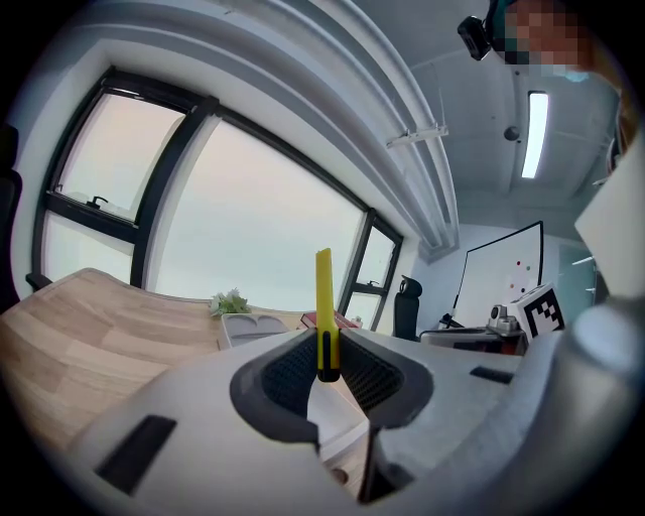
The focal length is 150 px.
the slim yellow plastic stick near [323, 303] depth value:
12.0 centimeters.
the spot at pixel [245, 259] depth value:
93.5 centimeters.
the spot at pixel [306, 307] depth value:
132.9 centimeters.
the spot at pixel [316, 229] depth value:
125.0 centimeters.
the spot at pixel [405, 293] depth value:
108.2 centimeters.
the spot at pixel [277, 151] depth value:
92.2 centimeters.
